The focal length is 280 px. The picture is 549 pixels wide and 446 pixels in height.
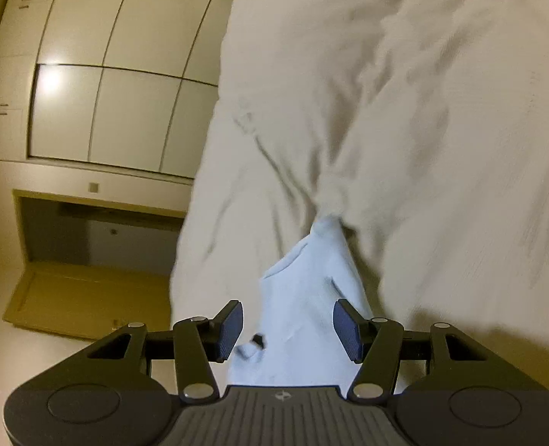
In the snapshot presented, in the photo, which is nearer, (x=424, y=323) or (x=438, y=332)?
(x=438, y=332)

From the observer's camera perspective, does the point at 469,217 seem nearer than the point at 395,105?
Yes

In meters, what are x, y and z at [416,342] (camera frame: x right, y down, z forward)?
(0.047, 0.039, 0.081)

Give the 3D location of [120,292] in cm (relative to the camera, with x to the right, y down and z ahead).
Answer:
(-154.6, 66.1, 249.2)

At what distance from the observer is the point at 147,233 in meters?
3.103

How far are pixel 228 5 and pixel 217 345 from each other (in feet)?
7.544

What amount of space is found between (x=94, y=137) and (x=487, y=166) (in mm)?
2441

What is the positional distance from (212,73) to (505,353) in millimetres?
2244

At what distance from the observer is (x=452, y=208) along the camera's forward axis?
0.140m

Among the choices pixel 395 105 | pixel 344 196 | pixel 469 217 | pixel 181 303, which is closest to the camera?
pixel 469 217

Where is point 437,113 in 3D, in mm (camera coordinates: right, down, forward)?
(104, -72, 152)

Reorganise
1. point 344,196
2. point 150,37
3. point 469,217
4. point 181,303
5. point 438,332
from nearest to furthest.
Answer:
point 438,332 → point 469,217 → point 344,196 → point 181,303 → point 150,37

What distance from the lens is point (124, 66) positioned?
169.0 cm

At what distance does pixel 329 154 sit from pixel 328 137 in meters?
0.018

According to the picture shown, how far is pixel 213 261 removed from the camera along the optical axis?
642 millimetres

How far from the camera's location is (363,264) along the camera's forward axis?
0.684 feet

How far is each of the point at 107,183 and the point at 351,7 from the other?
2366 mm

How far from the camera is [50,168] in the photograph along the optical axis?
6.041ft

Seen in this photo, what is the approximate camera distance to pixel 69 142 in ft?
5.976

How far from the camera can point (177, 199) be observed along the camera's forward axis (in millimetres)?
2324

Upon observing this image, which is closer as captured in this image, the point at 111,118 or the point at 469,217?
the point at 469,217

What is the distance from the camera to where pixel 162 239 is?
3.193m

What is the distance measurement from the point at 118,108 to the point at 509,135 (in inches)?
92.15
